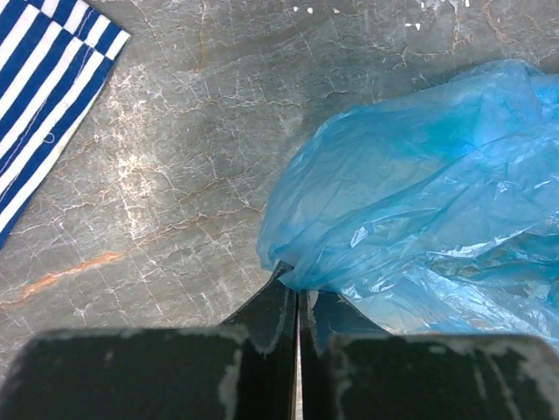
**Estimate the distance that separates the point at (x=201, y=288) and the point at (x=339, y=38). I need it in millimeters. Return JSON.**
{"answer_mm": 160}

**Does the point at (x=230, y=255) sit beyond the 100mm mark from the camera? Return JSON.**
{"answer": true}

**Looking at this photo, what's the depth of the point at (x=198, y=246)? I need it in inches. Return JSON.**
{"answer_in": 8.6}

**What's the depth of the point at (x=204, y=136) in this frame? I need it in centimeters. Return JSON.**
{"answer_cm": 19.8}

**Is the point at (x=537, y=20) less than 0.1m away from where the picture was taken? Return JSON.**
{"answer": false}

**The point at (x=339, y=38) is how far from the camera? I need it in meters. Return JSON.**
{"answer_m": 0.194}

